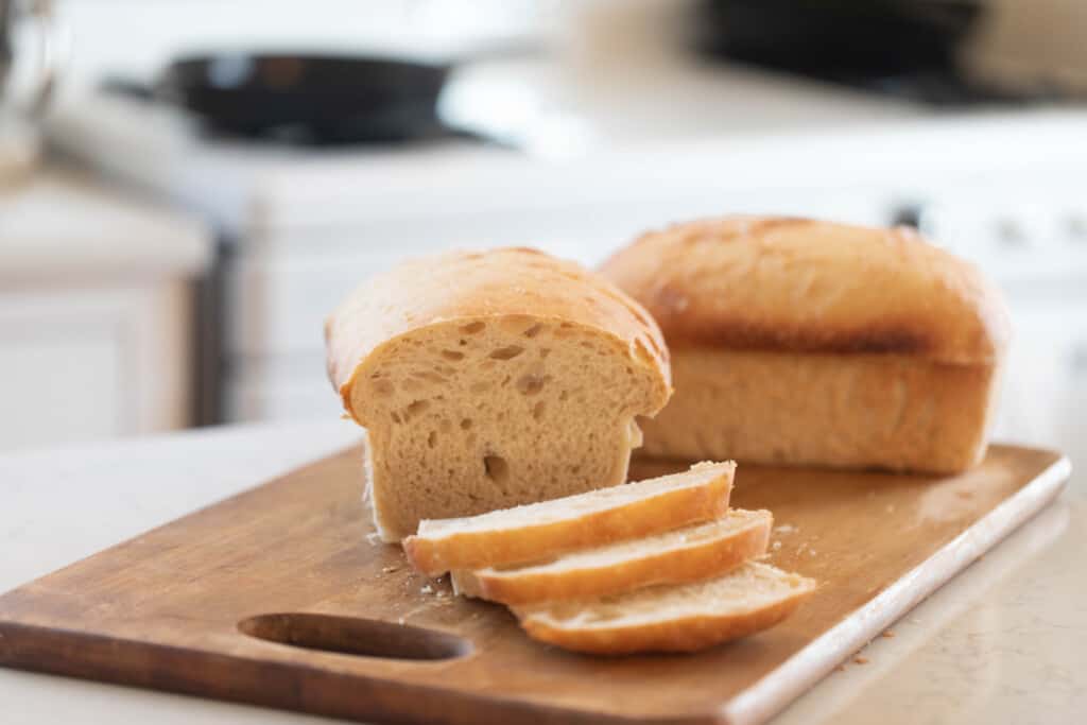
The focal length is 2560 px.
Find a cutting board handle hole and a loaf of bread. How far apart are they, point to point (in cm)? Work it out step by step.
Cutting board handle hole: at (356, 637), depth: about 92.9 cm
Loaf of bread: at (817, 344), depth: about 113.1 cm
Difference across the image: about 21.8 cm
Depth difference = 113.1 - 92.9 = 20.2 cm
Distance = sqrt(difference across the image^2 + depth difference^2) = sqrt(21.8^2 + 20.2^2) = 29.7 cm
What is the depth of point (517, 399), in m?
1.018
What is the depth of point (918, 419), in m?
1.129
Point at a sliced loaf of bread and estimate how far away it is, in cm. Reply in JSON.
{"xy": [492, 381], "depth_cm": 101.2}
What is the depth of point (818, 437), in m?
1.136
